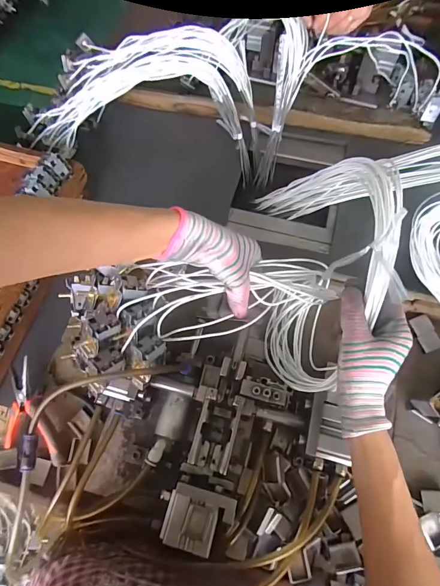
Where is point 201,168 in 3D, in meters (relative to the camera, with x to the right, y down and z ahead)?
(-0.037, -0.251, 0.730)

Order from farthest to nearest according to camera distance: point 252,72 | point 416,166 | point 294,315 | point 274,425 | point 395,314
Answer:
point 252,72 → point 416,166 → point 294,315 → point 274,425 → point 395,314

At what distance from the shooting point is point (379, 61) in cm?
73.0

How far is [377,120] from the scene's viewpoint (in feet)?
2.512

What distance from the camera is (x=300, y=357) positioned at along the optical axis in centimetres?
51.8

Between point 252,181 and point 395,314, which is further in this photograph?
point 252,181

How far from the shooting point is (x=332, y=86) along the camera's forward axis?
75.6cm

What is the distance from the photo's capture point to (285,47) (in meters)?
0.561

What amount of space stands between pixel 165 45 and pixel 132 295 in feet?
1.560

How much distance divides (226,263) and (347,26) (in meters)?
0.651

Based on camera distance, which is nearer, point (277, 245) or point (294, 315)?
point (294, 315)

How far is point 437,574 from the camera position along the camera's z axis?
0.987ft

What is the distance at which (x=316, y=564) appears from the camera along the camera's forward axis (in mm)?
443

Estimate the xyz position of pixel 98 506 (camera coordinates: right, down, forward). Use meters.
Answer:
(-0.147, 0.258, 0.440)

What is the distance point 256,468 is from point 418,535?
0.184 metres

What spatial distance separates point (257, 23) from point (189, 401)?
2.398ft

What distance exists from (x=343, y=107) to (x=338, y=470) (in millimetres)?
699

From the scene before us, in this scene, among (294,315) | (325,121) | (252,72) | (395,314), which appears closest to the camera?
(395,314)

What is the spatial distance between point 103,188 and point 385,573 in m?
0.713

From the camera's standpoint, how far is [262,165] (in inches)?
27.95

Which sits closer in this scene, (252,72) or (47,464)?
(47,464)

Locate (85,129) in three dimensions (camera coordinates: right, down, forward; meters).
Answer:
(-0.278, -0.337, 0.751)

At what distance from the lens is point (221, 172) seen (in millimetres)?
719
